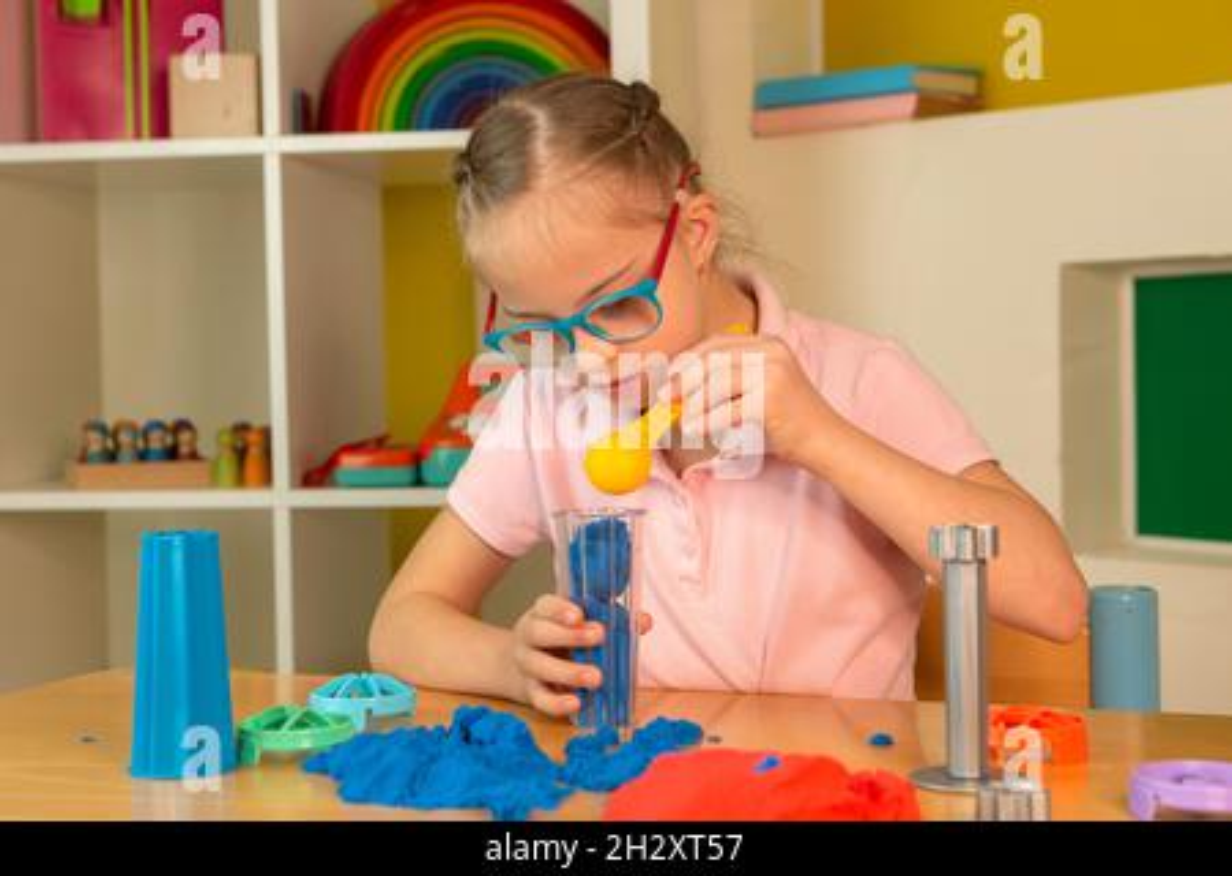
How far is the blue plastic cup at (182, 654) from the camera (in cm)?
95.1
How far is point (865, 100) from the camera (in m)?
2.291
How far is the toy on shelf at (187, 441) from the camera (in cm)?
224.0
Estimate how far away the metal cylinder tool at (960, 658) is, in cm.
84.8
